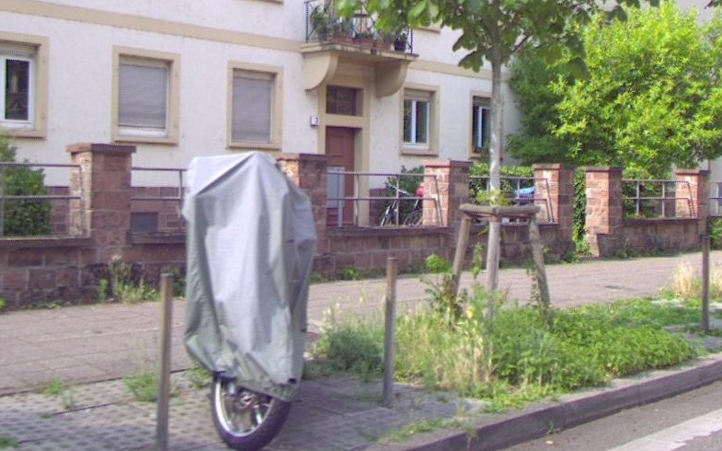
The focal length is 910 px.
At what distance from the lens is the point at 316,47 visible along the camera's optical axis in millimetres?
19108

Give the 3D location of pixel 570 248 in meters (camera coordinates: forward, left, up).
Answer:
(15.72, -3.43, -0.34)

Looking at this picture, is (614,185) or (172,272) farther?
(614,185)

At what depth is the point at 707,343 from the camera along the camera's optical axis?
849 cm

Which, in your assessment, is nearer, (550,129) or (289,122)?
(289,122)

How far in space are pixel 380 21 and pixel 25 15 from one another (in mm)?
8919

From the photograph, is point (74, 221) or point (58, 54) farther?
point (58, 54)

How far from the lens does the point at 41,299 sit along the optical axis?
344 inches

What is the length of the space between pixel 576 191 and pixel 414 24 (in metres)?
8.31

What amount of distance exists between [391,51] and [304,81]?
2.06 m

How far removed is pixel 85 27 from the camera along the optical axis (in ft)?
51.0

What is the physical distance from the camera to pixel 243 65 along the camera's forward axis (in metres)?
18.2

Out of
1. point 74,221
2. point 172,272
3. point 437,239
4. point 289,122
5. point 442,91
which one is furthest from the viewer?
point 442,91

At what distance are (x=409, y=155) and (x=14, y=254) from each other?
14369 mm

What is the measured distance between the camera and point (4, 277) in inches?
334

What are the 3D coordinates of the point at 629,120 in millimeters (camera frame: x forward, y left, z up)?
(23838, -6685, 2580)

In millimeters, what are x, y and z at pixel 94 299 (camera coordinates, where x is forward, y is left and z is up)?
(9166, 2744, -731)

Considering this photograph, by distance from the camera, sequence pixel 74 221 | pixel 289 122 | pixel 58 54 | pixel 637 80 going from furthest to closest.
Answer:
pixel 637 80, pixel 289 122, pixel 58 54, pixel 74 221

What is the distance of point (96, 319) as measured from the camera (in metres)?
8.11

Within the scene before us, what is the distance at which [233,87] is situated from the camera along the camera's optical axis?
18037 millimetres

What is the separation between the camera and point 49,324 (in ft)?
25.7

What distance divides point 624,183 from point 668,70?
23.0 feet

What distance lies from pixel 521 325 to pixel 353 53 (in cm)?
1295
